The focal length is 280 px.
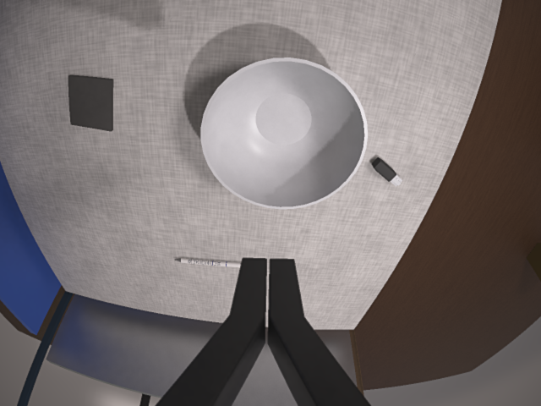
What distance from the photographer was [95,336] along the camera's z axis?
0.53 metres

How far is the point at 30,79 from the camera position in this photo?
0.25m

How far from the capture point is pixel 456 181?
1338 millimetres

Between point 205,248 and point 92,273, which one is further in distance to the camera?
point 92,273

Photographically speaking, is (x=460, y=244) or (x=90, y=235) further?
(x=460, y=244)

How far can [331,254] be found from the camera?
0.42 m

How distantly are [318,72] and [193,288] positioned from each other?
0.42 meters

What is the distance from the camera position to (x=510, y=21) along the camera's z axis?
776 millimetres

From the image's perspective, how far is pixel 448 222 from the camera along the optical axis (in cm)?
152.0

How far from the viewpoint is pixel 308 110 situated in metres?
0.28

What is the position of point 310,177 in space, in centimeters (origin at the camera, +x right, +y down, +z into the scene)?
(4.4, -2.8, 30.5)

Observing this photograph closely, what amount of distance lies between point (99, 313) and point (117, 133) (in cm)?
51.4

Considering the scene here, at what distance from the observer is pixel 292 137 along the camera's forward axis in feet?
1.00

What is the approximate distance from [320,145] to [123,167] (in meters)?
0.25

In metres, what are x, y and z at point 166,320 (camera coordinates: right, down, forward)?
(-0.251, 0.282, 0.604)

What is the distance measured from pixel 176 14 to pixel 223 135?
13.8cm

